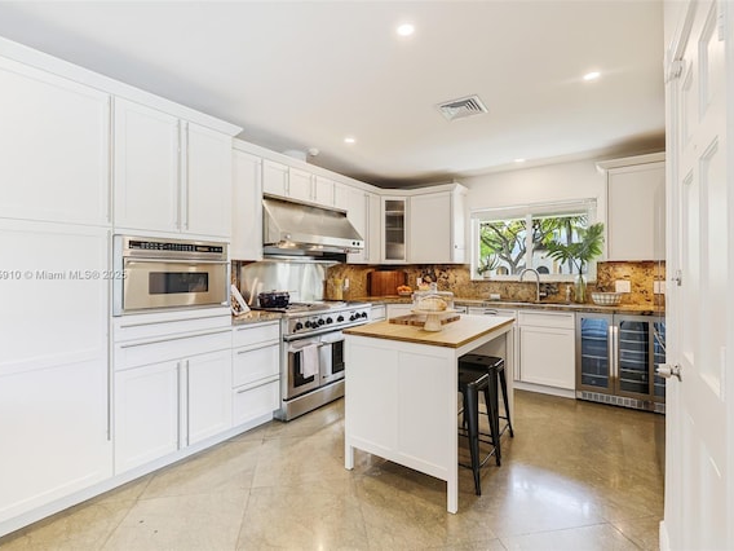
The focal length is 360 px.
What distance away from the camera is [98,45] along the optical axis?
205 cm

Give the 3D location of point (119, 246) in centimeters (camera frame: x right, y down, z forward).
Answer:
(-144, -17, 215)

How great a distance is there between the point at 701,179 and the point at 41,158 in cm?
277

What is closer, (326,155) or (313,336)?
(313,336)

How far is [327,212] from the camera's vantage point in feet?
13.2

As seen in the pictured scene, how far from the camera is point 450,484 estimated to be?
191 cm

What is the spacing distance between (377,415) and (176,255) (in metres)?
1.66

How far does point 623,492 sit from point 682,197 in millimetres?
1710

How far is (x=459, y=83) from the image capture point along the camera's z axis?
2.44 metres

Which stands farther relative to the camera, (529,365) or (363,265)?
(363,265)

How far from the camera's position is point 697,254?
3.65 ft

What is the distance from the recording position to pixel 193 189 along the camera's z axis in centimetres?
253

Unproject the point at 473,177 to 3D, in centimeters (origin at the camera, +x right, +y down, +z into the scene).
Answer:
(141, -129, 480)

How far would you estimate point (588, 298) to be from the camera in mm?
4042

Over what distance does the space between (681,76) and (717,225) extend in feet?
2.59

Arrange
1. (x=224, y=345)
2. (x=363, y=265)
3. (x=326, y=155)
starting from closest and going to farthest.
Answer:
(x=224, y=345) < (x=326, y=155) < (x=363, y=265)

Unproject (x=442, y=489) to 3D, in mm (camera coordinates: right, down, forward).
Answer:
(437, 1238, 2103)

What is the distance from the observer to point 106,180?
82.5 inches

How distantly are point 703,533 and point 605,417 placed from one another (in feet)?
7.91

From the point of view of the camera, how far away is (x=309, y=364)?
3211 millimetres

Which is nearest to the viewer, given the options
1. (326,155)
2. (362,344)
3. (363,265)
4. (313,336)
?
(362,344)

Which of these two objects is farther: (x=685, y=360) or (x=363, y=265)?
(x=363, y=265)

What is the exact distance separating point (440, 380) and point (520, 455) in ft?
3.57
